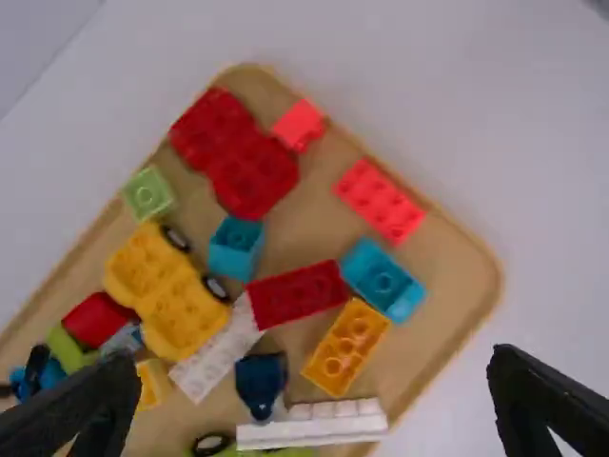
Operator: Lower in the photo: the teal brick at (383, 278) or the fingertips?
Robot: The fingertips
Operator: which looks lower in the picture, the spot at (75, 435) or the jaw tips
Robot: The spot at (75, 435)
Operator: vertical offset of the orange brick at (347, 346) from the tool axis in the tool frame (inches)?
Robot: Down: 4.4 in
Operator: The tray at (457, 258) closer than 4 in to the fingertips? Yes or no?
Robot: No
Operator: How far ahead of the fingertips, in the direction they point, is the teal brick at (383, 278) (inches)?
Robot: 5.8 in
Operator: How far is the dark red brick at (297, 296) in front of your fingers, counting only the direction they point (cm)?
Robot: 13.7 cm
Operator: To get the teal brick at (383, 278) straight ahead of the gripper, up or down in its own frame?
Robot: Down
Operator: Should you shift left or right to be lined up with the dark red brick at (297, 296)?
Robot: Left
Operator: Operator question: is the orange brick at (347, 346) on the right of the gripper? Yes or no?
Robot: Yes
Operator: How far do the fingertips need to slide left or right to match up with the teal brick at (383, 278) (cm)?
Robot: Right: 4.8 cm
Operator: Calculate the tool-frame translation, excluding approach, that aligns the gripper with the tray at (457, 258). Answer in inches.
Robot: Right: 4.2 in; down: 2.6 in
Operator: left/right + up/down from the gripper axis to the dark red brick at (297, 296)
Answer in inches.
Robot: Left: 0.4 in; down: 3.1 in
